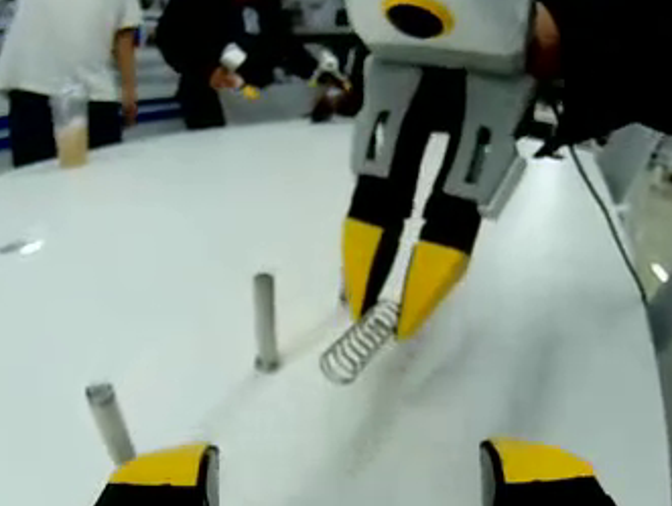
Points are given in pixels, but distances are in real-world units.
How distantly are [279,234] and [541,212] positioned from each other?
38.7 centimetres

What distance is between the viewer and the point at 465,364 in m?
0.26

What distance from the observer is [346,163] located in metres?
0.83

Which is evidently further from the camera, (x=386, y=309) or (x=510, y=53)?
(x=386, y=309)

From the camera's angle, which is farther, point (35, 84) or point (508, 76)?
point (35, 84)

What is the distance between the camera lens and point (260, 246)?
42.0cm

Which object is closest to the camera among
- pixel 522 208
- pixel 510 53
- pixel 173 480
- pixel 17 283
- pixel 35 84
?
pixel 173 480

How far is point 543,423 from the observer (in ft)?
0.67

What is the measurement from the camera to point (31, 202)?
0.55 metres

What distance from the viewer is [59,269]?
347 millimetres

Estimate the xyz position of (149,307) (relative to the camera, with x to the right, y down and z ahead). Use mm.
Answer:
(-140, 41, 301)

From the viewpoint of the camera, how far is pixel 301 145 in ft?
3.35

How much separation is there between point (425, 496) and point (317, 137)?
3.623ft

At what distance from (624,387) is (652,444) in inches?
2.12

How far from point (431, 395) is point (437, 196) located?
0.12 m

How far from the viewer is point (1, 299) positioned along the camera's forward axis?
11.28 inches

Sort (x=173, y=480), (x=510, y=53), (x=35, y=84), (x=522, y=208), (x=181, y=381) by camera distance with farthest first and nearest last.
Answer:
1. (x=35, y=84)
2. (x=522, y=208)
3. (x=181, y=381)
4. (x=510, y=53)
5. (x=173, y=480)

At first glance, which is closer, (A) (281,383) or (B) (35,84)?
(A) (281,383)

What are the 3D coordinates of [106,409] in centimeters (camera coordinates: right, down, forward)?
(-8.3, 5.7, 13.3)

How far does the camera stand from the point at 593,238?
489mm

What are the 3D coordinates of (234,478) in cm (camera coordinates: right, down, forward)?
(-4.5, 10.0, 17.0)

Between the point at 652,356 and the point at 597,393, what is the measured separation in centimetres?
8.0

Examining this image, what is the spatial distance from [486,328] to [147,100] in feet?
8.21
